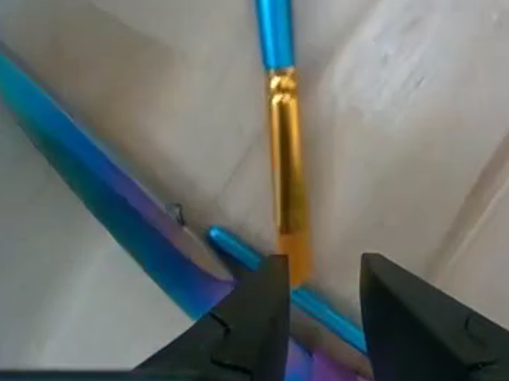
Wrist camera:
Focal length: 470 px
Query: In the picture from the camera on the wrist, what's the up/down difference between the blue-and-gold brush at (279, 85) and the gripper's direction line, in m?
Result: Up: 0.042 metres.
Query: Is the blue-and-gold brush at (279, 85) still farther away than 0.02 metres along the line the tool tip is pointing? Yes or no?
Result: No.
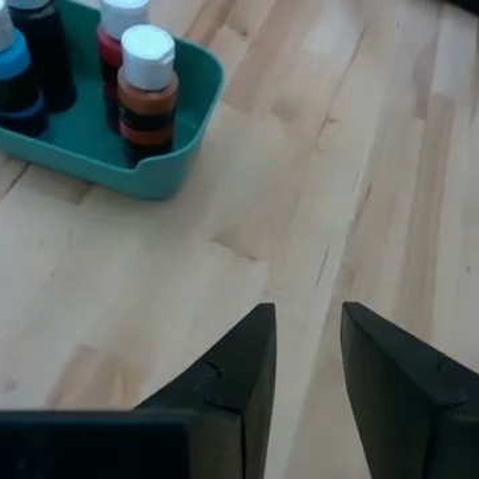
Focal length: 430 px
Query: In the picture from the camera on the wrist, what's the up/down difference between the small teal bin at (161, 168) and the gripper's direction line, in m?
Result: Up: 0.010 metres.
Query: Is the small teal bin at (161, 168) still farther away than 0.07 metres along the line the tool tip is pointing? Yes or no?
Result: Yes.
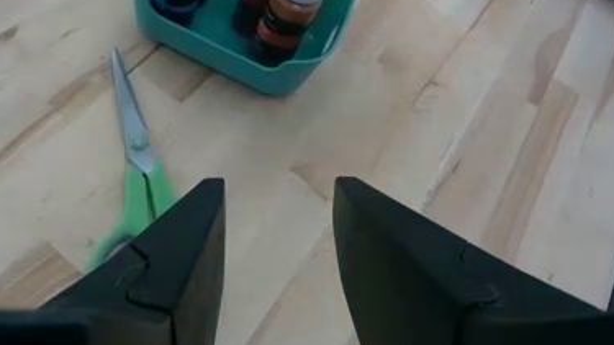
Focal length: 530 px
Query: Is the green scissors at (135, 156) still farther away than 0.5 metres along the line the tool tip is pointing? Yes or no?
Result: No.
